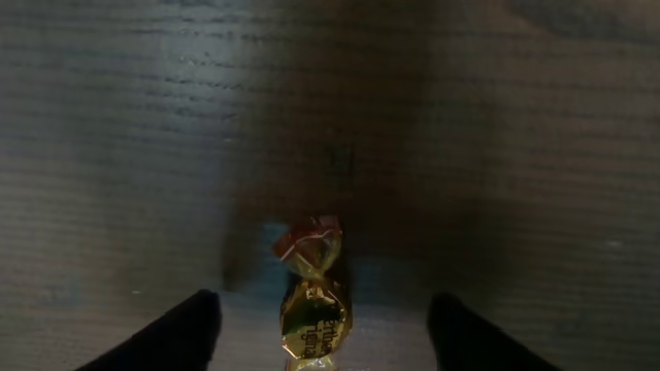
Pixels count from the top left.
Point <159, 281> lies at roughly 106 mm from the camera.
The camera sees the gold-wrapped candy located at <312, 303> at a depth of 91 mm.
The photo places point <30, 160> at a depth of 92 mm.
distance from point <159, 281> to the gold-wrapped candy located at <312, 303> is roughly 51 mm
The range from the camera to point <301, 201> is 95 mm.
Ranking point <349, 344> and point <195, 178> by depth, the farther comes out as point <349, 344>.
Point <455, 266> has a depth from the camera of 102 mm.
